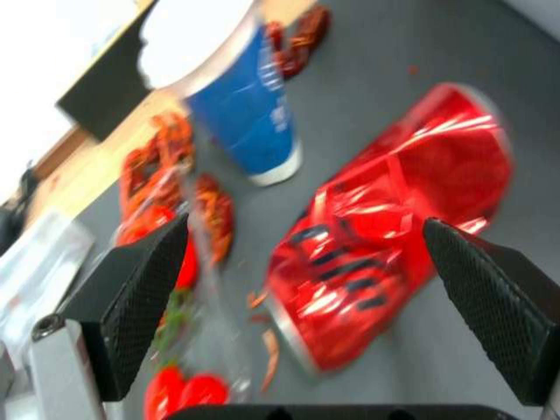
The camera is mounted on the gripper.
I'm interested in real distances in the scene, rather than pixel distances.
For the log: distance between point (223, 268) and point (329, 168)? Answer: approx. 121 mm
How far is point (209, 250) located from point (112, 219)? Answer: approx. 197 mm
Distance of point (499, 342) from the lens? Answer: approx. 81 mm
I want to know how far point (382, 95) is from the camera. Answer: approx. 289 mm
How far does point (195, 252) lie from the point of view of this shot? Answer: approx. 247 mm
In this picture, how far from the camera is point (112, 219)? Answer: approx. 372 mm
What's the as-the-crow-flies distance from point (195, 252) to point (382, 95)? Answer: approx. 218 mm
